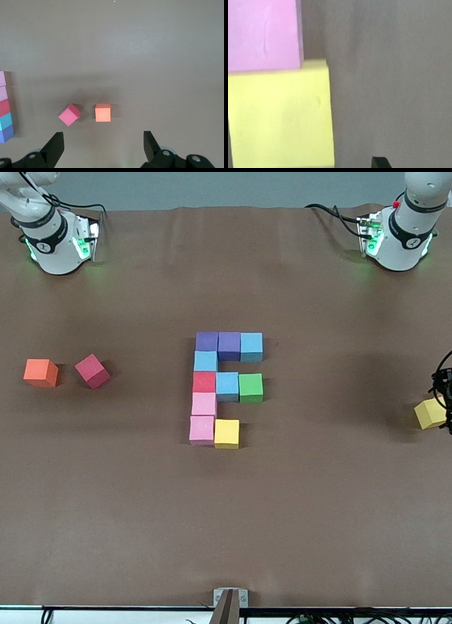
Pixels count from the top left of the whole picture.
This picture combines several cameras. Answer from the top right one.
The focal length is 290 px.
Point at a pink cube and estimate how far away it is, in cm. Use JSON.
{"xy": [247, 20], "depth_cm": 16.8}
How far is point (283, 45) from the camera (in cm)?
16.9
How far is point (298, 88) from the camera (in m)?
0.172
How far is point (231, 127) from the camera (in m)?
0.176
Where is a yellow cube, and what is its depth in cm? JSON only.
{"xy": [280, 117], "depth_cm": 17.4}
